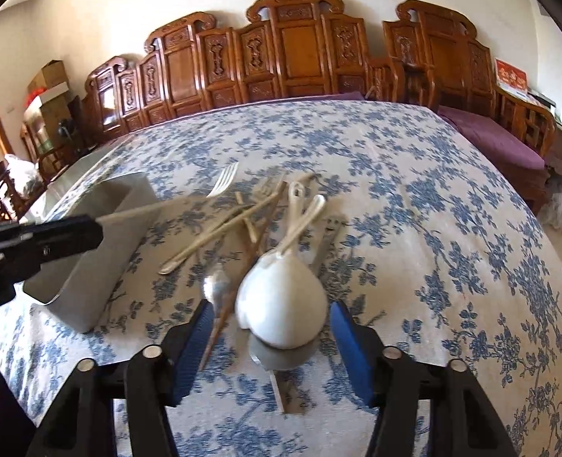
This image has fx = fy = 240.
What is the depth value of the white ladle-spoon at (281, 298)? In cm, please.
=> 14.5 cm
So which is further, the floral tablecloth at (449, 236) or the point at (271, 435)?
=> the floral tablecloth at (449, 236)
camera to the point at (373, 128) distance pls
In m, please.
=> 0.411 m
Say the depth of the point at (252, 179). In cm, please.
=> 31.1 cm
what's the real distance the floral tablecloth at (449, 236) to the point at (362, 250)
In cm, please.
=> 9.8 cm
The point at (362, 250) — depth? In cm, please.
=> 19.9 cm
